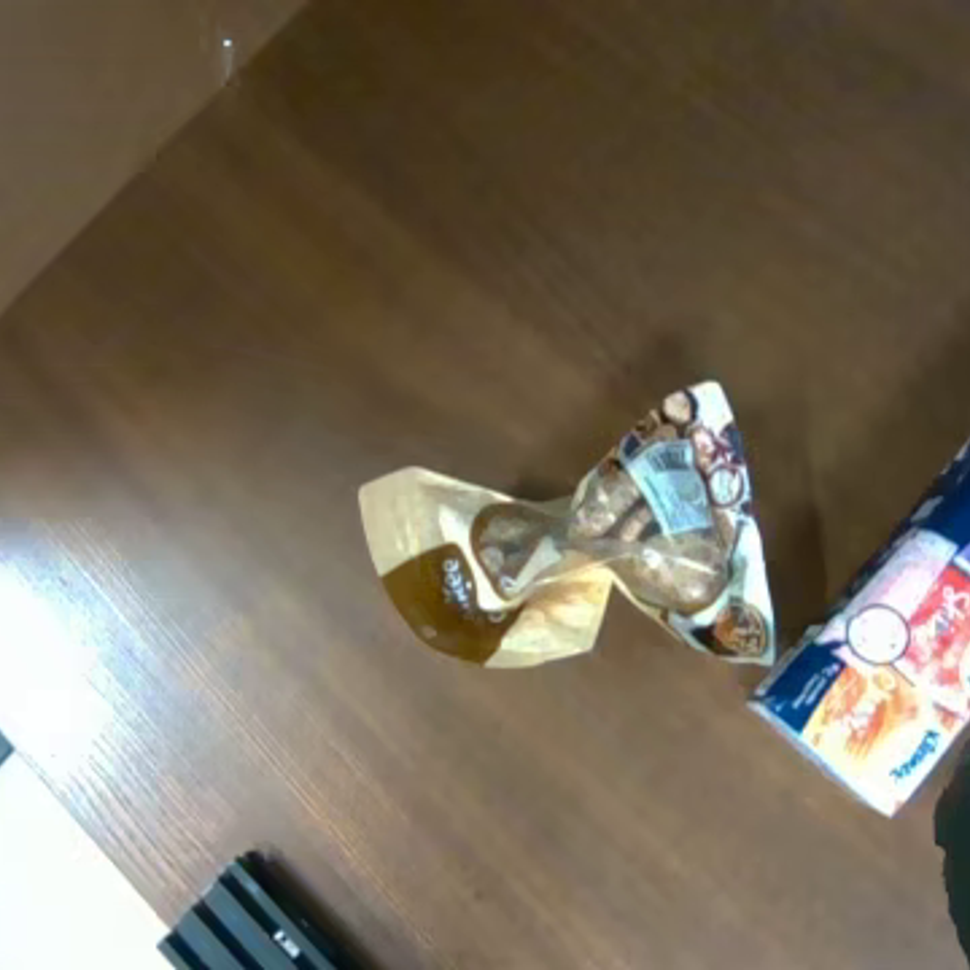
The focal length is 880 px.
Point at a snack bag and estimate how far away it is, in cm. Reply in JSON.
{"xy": [505, 567], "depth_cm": 44.3}
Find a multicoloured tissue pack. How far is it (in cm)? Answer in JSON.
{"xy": [874, 691], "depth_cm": 39.7}
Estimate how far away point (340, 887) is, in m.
0.465
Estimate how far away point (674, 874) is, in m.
0.446
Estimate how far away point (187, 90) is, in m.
0.562
